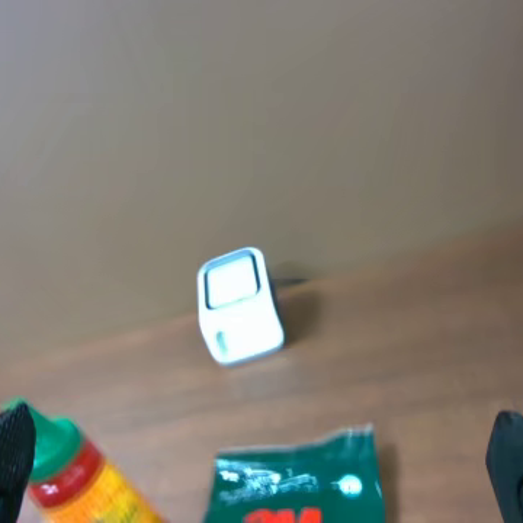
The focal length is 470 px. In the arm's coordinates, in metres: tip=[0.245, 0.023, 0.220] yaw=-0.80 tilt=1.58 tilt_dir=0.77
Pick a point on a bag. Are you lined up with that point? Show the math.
Bag: at (310, 484)
Where the gripper would land if lowered vertically: below the picture
Offset right in the picture ≈ -0.048 m
Offset up in the picture ≈ 0.178 m
Picture right, in the arm's axes = (cos(yaw), sin(yaw)) = (cos(-0.80), sin(-0.80)) = (0.697, -0.717)
Picture up, in the arm's axes = (-sin(yaw), cos(yaw)) = (0.717, 0.697)
Move = offset right · picture right + offset up · picture up = -0.048 · (0.697, -0.717) + 0.178 · (0.717, 0.697) = (0.094, 0.158) m
Target = tip + move = (0.245, 0.023) + (0.094, 0.158) = (0.339, 0.181) m
Distance to move = √(0.094² + 0.158²) = 0.184 m
Lined up (within 0.02 m)? 0.184 ≥ 0.02, so no
